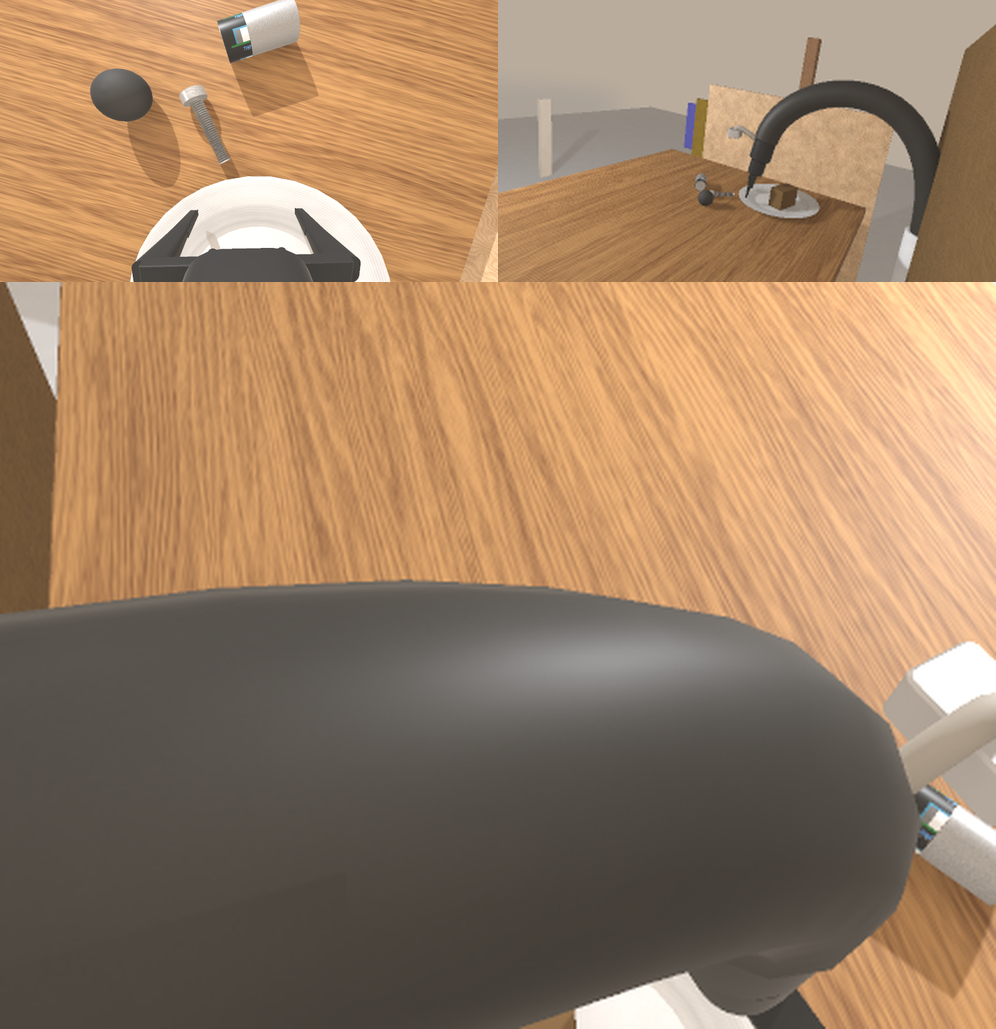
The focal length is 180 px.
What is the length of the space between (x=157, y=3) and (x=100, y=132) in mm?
134

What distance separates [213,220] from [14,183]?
20.1 centimetres

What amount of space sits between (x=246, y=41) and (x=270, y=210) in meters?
0.144

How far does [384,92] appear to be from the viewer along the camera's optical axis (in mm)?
169

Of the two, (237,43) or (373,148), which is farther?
(373,148)

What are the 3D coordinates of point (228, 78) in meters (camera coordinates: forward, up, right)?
(0.172, 0.060, -0.019)

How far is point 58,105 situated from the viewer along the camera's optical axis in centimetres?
17.7

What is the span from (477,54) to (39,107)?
0.414 meters

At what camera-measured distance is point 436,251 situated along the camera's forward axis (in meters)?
0.172

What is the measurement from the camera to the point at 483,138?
168mm

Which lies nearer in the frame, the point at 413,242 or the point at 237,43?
the point at 237,43

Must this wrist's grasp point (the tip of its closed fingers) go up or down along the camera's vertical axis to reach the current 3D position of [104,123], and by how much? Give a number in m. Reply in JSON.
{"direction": "up", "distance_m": 0.077}

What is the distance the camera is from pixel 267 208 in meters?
0.164

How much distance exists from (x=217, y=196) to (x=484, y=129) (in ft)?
0.826

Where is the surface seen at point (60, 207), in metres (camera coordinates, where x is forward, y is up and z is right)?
(0.179, -0.065, -0.185)

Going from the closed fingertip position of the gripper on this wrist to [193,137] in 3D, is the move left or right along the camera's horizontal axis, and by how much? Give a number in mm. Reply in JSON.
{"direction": "left", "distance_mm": 51}

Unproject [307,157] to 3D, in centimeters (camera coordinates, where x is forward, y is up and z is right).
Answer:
(17.3, -1.6, 5.5)

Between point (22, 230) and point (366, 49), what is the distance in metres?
0.376

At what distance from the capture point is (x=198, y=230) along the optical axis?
0.546ft

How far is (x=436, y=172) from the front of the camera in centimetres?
17.0

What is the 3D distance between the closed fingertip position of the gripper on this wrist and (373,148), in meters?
0.131

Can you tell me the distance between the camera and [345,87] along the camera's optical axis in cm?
17.0

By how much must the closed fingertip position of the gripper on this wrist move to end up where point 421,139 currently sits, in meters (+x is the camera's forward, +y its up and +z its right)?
(0.014, 0.061, 0.162)

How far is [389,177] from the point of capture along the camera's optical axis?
6.74 inches
